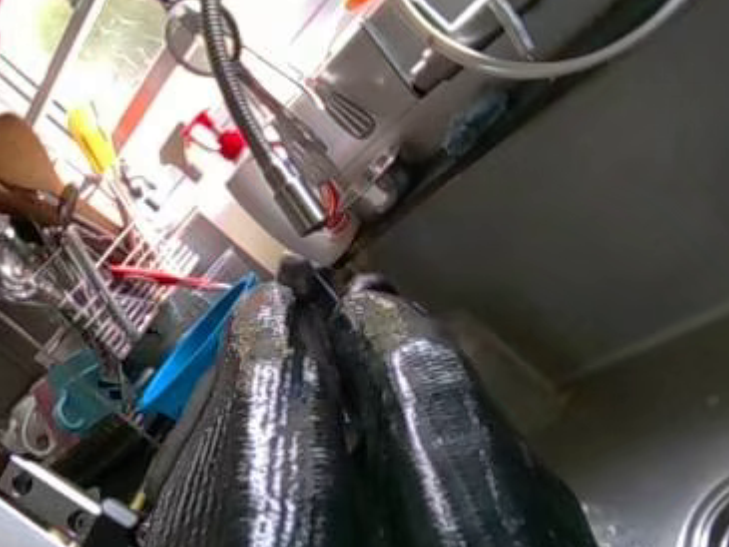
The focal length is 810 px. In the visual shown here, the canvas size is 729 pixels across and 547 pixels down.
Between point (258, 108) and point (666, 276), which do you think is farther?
point (258, 108)

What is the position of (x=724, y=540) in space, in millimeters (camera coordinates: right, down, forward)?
(220, 164, 521)

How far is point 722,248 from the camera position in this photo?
61.3 cm

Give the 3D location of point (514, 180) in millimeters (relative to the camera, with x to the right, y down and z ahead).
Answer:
(115, -74, 642)

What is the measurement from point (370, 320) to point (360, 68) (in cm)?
63.4

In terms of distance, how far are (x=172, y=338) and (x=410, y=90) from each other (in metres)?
0.410

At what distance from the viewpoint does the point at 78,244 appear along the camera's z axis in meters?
0.804

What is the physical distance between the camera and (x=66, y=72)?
84.8 centimetres

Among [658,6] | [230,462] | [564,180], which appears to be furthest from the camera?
[564,180]

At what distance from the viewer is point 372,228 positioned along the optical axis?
0.732 metres

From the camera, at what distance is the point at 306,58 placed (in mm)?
742

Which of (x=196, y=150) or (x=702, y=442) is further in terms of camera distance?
(x=196, y=150)

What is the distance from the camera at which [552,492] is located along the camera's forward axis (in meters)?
0.066

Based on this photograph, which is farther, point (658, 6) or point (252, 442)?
point (658, 6)

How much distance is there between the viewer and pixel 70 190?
31.05 inches

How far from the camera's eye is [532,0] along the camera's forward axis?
55.9 centimetres

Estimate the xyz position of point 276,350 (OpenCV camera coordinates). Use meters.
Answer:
(-0.009, 0.007, 0.076)

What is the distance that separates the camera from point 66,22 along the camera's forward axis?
0.777 meters

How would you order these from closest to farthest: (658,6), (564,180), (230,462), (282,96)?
(230,462) → (658,6) → (564,180) → (282,96)

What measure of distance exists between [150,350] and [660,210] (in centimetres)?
52.7

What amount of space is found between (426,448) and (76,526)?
139 millimetres

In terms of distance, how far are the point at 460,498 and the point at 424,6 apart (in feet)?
1.890

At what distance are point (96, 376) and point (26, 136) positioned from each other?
0.864 ft
